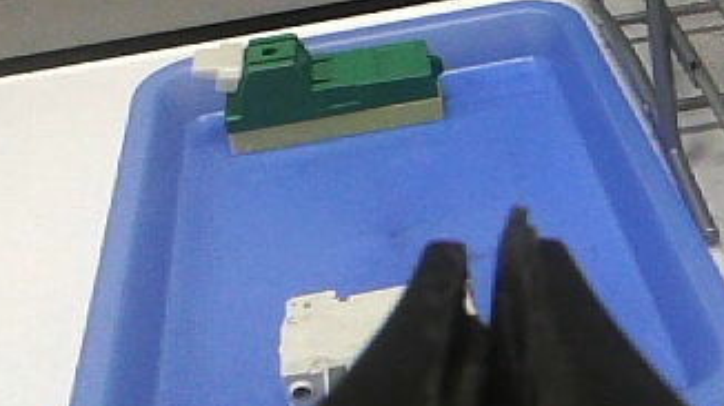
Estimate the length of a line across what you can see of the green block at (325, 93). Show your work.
Actual size: about 11.0 cm
Opposite edges: (229, 93), (438, 93)
Size in the image = 438 - 229 = 209 px
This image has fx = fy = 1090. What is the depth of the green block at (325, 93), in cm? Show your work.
Distance = focal length * actual size / size in the image = 1090 * 11.0 / 209 = 57.4 cm
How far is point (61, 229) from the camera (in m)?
0.555
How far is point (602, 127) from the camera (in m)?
0.545
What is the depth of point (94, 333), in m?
0.447
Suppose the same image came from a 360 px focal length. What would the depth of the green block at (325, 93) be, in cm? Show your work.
Distance = focal length * actual size / size in the image = 360 * 11.0 / 209 = 18.9 cm
